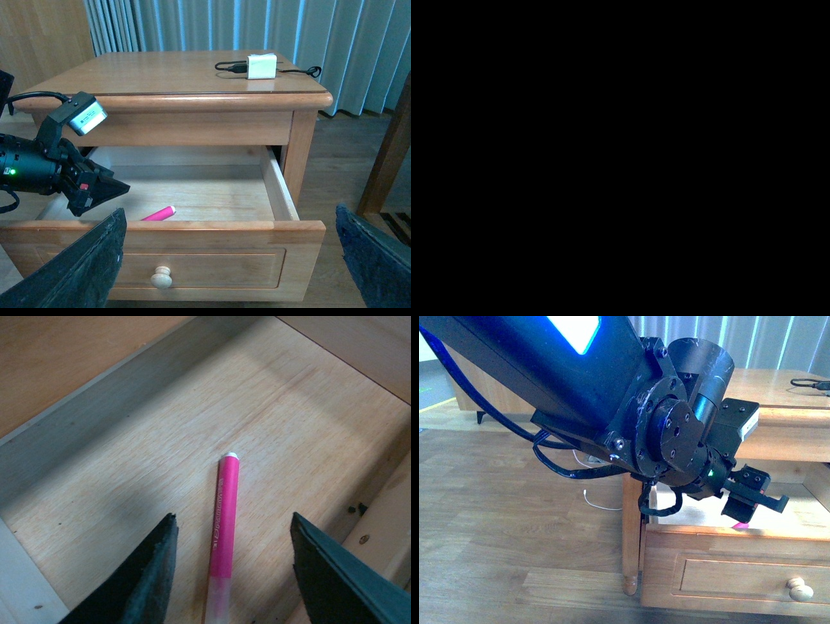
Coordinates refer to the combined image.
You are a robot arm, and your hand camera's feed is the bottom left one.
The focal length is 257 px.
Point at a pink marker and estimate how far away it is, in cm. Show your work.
Location: (225, 521)
Edge pixels: (212, 537), (233, 539)
Size in pixels = sqrt((233 - 212)**2 + (539 - 537)**2) = 21 px
Physical size ~ 1.6 cm
Distance = focal length * physical size / size in pixels = 257 * 1.6 / 21 = 19.6 cm
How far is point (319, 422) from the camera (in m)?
0.246
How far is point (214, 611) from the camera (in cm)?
17.5
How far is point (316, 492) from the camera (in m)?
0.218
